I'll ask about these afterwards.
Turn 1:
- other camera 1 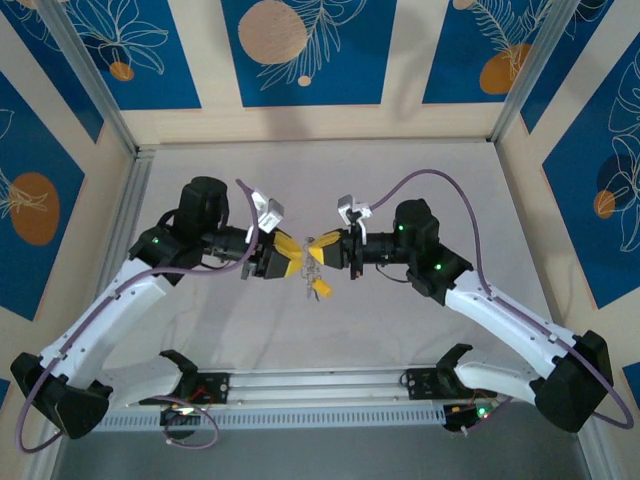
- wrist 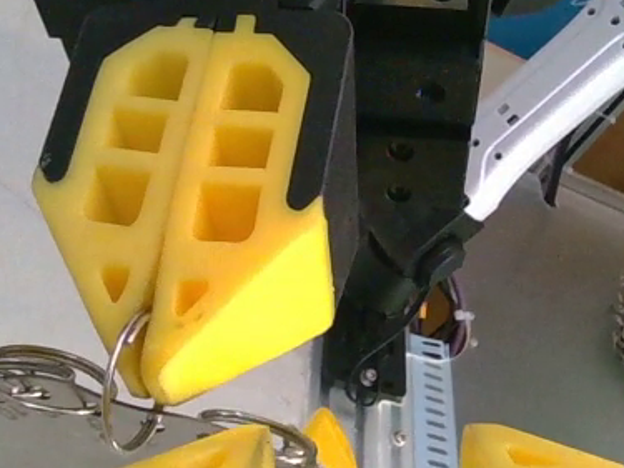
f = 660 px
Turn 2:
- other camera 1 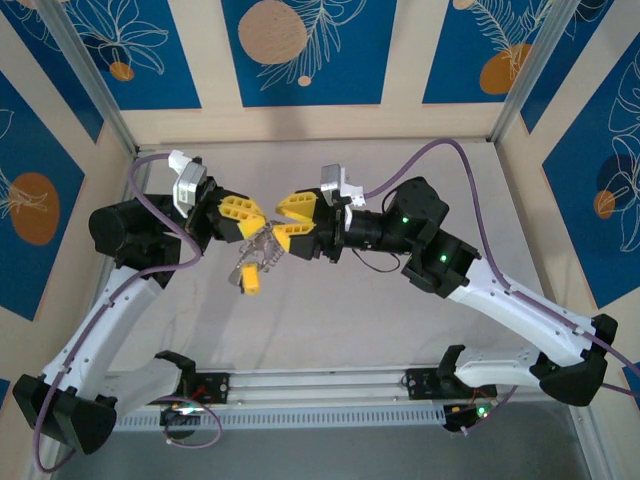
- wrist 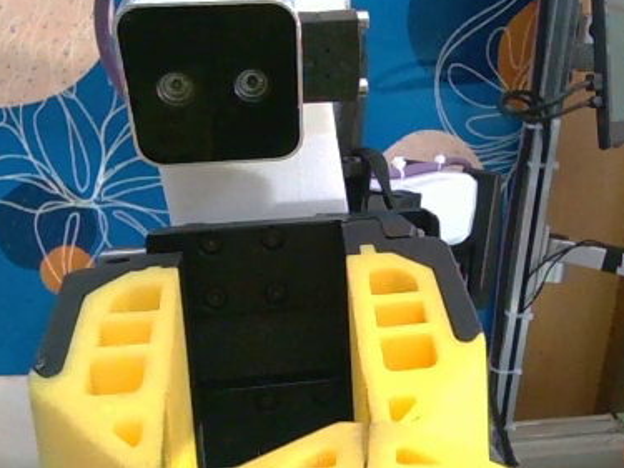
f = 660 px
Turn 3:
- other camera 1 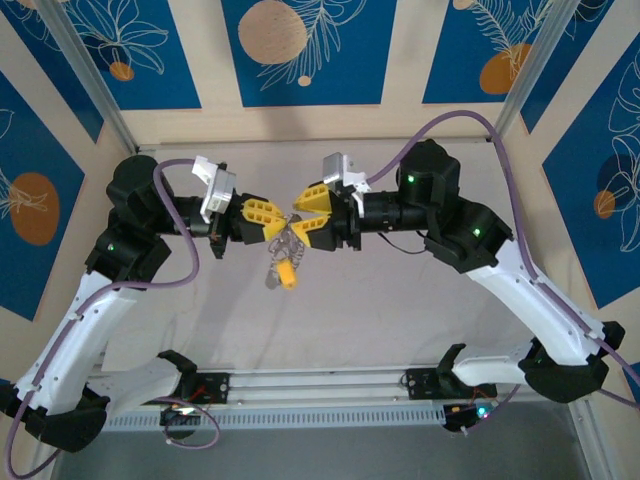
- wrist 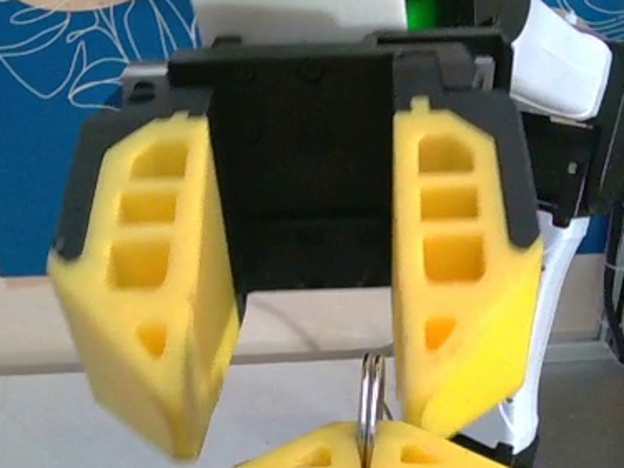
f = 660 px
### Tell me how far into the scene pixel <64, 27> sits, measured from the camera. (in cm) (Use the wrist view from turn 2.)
70.0

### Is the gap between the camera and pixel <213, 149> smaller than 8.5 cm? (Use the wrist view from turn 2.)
nope

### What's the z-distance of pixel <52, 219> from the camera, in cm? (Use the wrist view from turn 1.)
11.1

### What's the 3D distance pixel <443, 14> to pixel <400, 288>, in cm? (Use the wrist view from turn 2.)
67.4

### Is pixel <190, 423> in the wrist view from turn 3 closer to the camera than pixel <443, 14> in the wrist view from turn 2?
yep

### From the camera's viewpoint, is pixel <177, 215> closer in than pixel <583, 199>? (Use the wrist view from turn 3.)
yep

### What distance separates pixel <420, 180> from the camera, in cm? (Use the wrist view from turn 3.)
12.1

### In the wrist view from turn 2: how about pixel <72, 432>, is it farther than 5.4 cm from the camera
yep

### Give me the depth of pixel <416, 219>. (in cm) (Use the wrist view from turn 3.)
11.6

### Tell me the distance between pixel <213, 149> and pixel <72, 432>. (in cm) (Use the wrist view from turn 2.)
7.7

